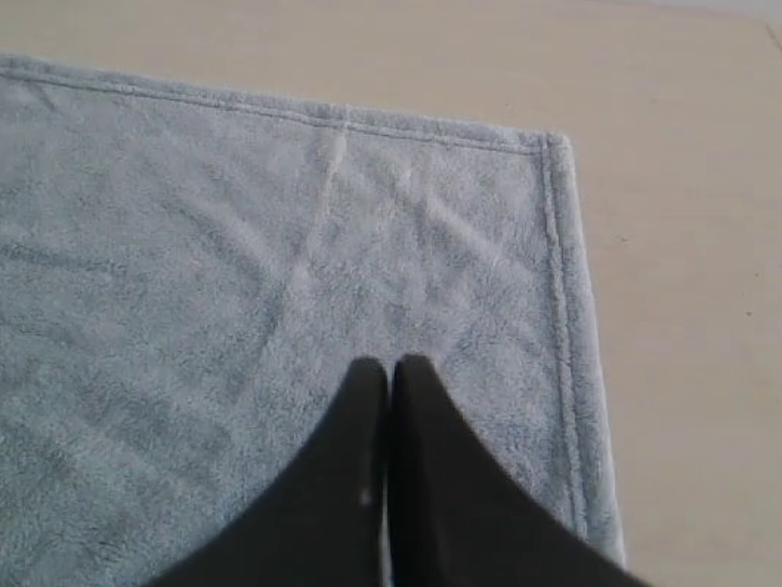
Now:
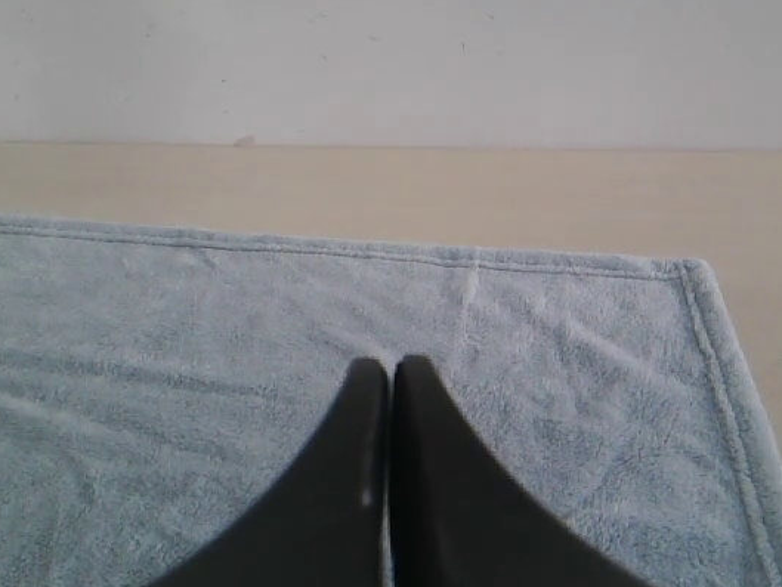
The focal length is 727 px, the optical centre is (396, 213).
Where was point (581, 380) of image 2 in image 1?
[434, 263]
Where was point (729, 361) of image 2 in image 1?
[570, 248]
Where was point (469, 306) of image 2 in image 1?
[334, 176]
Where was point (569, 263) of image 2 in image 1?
[439, 131]
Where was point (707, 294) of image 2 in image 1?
[562, 174]
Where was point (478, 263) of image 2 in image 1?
[347, 125]
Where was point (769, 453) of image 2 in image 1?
[589, 342]
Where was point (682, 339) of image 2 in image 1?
[531, 221]
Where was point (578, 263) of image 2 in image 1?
[447, 131]
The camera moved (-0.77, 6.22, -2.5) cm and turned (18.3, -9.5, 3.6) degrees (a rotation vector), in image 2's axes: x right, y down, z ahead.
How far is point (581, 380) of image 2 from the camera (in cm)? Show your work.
In image 1: (434, 263)
Lens distortion: small
Corrected for the turn = (434, 263) rotated by (-18.3, 9.5, -3.6) degrees = (577, 508)
Disparity in y = 508 - 380 = 128 px
Pixels from centre = 508 - 213 = 295 px
Depth = (focal length × move down - pixels from centre × move ahead) / disparity = (727 × 6.22 - 295 × (-2.5)) / 128 = (4521.94 - (-737.5)) / 128 = 5259.44 / 128 = 41.1 cm
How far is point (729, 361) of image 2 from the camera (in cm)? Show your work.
In image 1: (570, 248)
Lens distortion: small
Corrected for the turn = (570, 248) rotated by (-18.3, 9.5, -3.6) degrees = (733, 486)
Disparity in y = 486 - 361 = 125 px
Pixels from centre = 486 - 213 = 273 px
Depth = (focal length × move down - pixels from centre × move ahead) / disparity = (727 × 6.22 - 273 × (-2.5)) / 125 = (4521.94 - (-682.5)) / 125 = 5204.44 / 125 = 41.6 cm
